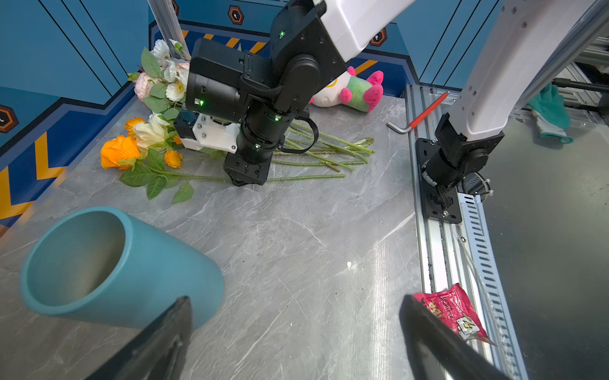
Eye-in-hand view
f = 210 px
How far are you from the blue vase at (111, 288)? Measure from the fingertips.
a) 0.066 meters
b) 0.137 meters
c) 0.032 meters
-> b
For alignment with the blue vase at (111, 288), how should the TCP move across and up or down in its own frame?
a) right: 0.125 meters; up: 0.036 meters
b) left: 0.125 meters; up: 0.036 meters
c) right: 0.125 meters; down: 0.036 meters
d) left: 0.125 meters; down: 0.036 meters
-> d
